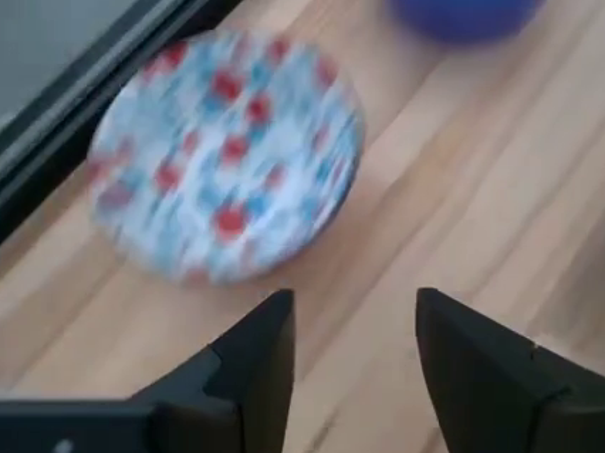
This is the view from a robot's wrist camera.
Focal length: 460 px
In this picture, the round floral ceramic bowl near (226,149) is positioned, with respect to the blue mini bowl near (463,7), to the left.
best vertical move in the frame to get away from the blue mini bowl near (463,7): down
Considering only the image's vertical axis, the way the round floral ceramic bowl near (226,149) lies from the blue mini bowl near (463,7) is down.
